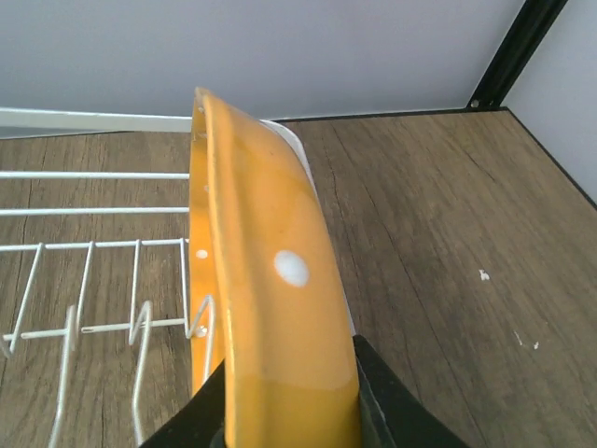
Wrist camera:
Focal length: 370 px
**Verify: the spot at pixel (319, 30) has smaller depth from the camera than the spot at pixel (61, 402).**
no

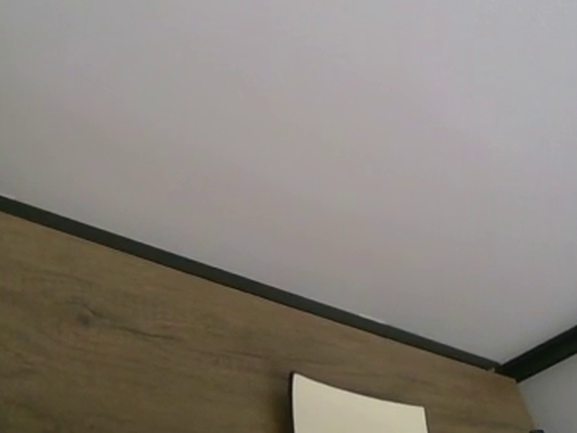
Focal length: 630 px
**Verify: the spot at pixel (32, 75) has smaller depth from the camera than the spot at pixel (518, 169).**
yes

